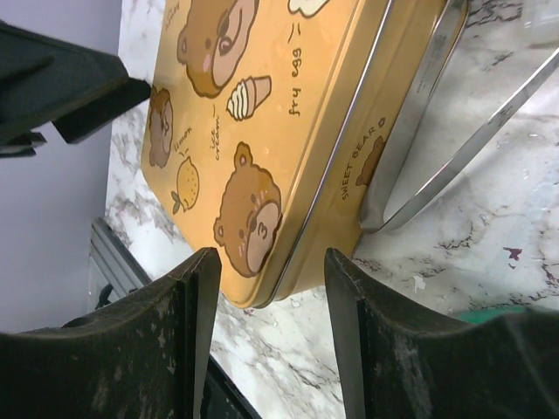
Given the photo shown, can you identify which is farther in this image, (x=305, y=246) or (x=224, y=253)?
(x=224, y=253)

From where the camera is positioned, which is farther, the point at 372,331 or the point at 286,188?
the point at 286,188

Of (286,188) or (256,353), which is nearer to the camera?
(286,188)

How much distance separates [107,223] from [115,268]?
7.3 centimetres

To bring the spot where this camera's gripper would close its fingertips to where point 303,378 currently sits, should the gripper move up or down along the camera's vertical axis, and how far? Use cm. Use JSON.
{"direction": "down", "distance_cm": 10.0}

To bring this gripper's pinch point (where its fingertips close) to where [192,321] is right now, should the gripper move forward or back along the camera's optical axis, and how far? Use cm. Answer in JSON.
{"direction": "back", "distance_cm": 4.5}

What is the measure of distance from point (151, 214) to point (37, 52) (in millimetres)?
256

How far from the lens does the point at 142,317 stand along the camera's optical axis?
0.076 meters

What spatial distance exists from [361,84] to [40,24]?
0.496 m

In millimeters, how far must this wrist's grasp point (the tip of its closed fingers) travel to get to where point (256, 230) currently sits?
19

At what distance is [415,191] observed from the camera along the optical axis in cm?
17.8

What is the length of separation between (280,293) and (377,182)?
7.5 cm

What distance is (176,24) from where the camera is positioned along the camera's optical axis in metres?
0.222

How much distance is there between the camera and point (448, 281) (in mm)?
168

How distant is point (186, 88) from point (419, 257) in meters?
0.171

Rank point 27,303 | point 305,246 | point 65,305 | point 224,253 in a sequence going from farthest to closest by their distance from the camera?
point 65,305, point 27,303, point 224,253, point 305,246

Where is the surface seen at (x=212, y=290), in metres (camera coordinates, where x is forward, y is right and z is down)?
(0.132, -0.027, 0.030)

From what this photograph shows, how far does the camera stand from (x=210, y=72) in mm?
194

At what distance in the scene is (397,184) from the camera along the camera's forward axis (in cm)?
18.5

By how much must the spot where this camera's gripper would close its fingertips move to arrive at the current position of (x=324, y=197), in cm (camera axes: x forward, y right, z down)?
(0.5, 2.5, -2.6)

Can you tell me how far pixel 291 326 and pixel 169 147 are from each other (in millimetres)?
156

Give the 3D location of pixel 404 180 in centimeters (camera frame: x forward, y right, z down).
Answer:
(18.2, 6.5, -1.7)

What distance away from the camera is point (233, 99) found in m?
0.177

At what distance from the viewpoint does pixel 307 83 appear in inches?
5.40

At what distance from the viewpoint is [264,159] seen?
159 millimetres

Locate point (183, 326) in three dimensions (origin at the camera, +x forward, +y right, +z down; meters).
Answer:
(0.097, -0.028, 0.032)

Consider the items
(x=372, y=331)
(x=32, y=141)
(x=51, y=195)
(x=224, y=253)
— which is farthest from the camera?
(x=51, y=195)
